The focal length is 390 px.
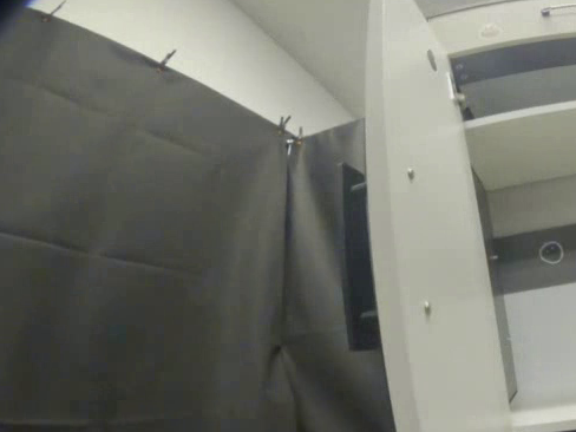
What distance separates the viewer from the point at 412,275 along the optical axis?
0.662ft

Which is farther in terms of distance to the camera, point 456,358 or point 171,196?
point 171,196

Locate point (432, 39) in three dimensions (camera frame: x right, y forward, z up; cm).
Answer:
(17.4, 48.0, 30.5)

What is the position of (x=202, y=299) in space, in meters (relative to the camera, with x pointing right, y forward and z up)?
(-0.250, 1.018, -0.238)

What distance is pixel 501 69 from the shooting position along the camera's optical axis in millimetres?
577

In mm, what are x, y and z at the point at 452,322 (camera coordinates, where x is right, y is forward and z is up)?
(113, 235, -85)

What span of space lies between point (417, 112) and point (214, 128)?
1143 millimetres

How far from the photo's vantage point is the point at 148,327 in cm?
87.2

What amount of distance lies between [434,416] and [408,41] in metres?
0.382

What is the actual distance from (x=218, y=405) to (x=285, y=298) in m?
0.352

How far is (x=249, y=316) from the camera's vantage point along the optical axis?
92.1cm

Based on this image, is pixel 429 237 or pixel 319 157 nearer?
pixel 429 237

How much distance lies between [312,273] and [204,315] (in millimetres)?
338

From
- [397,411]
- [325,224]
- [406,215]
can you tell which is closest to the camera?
[397,411]

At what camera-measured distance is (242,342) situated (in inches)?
35.15

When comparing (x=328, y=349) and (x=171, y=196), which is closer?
(x=328, y=349)

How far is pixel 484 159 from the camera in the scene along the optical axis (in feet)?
1.861

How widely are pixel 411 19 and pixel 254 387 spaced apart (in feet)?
2.839

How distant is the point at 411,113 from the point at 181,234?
89.7 centimetres

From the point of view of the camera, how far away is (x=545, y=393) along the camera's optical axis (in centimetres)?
45.5

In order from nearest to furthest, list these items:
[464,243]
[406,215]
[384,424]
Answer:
1. [406,215]
2. [464,243]
3. [384,424]

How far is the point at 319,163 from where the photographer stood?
105.5cm

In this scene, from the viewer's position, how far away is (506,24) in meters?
0.532
